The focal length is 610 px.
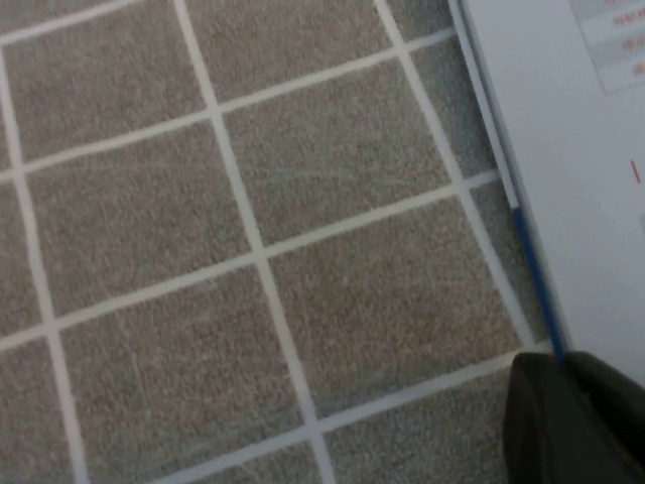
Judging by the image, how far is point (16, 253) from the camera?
0.159 metres

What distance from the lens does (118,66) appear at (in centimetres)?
17.4

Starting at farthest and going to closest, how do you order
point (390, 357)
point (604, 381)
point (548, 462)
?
1. point (390, 357)
2. point (604, 381)
3. point (548, 462)

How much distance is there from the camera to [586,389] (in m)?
0.099

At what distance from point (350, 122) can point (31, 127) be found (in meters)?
0.088

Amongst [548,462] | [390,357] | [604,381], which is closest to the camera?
[548,462]

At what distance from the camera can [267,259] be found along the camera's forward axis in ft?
0.505

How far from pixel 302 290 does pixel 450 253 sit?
3.8 centimetres

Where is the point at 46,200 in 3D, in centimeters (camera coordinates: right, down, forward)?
(-7.2, -1.3, 16.2)

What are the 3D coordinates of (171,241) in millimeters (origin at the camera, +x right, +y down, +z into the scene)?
(-38, -2, 157)

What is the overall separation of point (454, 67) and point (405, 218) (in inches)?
1.84

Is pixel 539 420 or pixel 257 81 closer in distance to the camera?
pixel 539 420

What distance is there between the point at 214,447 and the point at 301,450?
0.066ft

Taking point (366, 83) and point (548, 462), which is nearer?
point (548, 462)

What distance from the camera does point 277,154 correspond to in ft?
0.535

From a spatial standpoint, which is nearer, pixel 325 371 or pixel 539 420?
pixel 539 420

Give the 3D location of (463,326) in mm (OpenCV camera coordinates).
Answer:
(34, 18, 145)

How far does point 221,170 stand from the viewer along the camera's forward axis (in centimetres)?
16.2

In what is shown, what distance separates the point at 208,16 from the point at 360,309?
0.319 feet

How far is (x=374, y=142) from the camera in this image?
0.163 meters

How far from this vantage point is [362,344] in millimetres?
146

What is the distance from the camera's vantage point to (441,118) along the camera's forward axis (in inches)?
6.45
